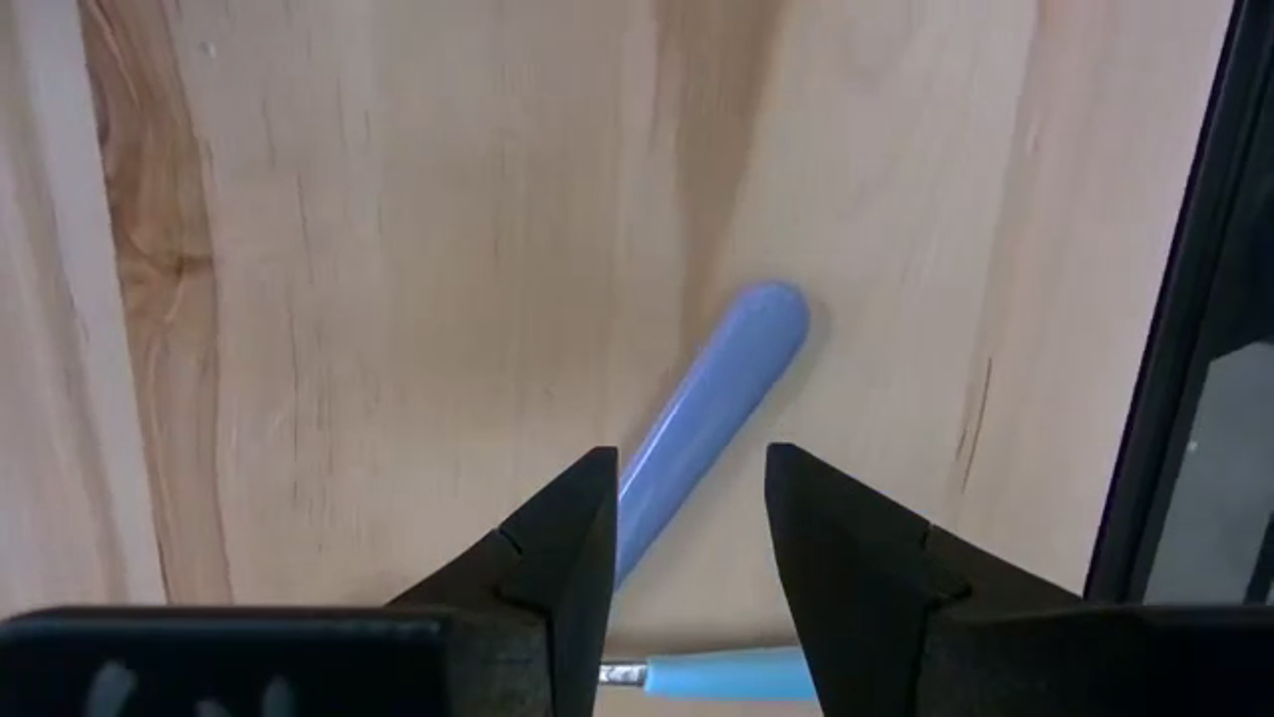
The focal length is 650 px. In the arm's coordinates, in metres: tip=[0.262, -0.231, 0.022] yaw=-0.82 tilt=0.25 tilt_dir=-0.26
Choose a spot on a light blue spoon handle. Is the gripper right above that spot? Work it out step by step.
Light blue spoon handle: pixel (711, 389)
Going straight down, the gripper lands at: (656, 421)
Error right in the image: about 0.012 m
Error up in the image: about 0.007 m
Image right, in the arm's axes = (cos(yaw), sin(yaw)) = (cos(-0.82), sin(-0.82)) = (0.682, -0.731)
Image up, in the arm's axes = (-sin(yaw), cos(yaw)) = (0.731, 0.682)
Move = error right * image right + error up * image up = 0.012 * (0.682, -0.731) + 0.007 * (0.731, 0.682) = (0.013, -0.004) m
Goal = tip + move = (0.262, -0.231) + (0.013, -0.004) = (0.275, -0.235) m
Length of the move = sqrt(0.013^2 + (-0.004)^2) = 0.014 m
Lined up (within 0.02 m)? 0.014 < 0.02, so yes
